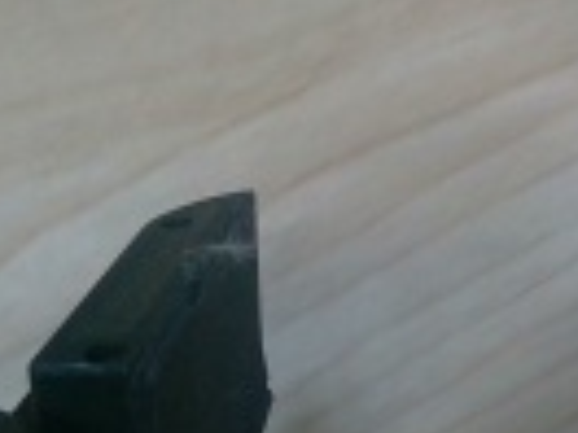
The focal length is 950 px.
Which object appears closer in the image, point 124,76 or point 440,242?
point 440,242

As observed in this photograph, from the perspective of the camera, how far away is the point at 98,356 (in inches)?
2.88

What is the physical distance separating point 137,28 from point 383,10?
0.037 metres

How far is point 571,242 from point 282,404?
0.142 feet

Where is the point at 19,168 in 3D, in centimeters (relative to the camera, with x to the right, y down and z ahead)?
(-3.7, -0.7, 14.1)

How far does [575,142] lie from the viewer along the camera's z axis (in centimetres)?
13.0

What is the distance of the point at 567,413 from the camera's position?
112mm

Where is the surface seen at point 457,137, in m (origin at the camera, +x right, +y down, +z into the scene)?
(0.024, -0.011, 0.133)

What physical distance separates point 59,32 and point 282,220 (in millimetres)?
49

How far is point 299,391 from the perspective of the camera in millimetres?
119

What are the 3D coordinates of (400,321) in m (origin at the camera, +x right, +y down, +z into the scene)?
(0.015, 0.013, 0.121)

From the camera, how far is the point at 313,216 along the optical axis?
130mm

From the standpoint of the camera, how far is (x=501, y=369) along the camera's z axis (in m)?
0.116

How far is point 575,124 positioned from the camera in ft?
0.431

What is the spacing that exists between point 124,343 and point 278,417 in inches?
1.87

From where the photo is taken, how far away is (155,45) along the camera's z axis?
149 mm

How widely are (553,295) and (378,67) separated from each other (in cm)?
4.4

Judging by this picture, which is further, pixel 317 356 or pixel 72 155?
pixel 72 155

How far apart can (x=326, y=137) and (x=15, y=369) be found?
51 mm

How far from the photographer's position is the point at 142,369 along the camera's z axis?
0.071 metres
